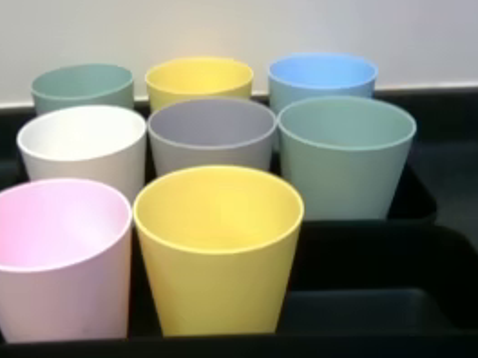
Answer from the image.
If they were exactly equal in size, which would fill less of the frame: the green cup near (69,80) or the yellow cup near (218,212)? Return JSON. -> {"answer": "the green cup"}
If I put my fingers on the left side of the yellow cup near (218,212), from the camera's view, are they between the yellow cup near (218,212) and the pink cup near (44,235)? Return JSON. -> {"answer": "yes"}
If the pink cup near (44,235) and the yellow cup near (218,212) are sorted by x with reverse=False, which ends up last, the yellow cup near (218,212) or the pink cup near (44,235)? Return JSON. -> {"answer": "the yellow cup"}
